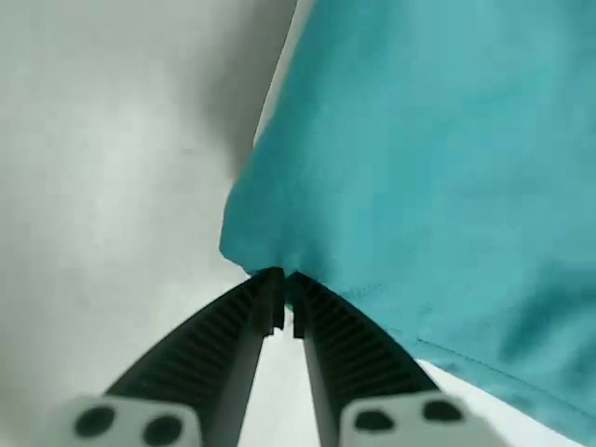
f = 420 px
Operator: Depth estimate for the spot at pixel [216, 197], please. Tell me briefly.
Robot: Roughly 8.0 inches.
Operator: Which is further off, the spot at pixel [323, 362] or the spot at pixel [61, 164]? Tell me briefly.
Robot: The spot at pixel [61, 164], I'd say.
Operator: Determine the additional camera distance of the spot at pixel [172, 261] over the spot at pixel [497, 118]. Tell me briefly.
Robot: It's 1.6 inches deeper.
